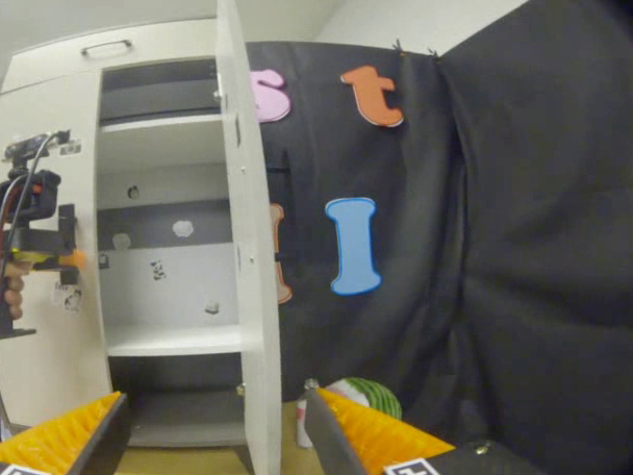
[INFO] viewer distance to the spot at pixel (444, 99): 112cm.
[INFO] depth to the spot at pixel (243, 453): 56cm.
[INFO] front-most of the spot at pixel (193, 152), the spot at pixel (442, 349): The spot at pixel (193, 152).
[INFO] measured depth of the spot at pixel (346, 361): 103cm.
[INFO] the spot at pixel (149, 68) depth value: 58cm.
[INFO] estimated depth of the spot at pixel (437, 334): 111cm.
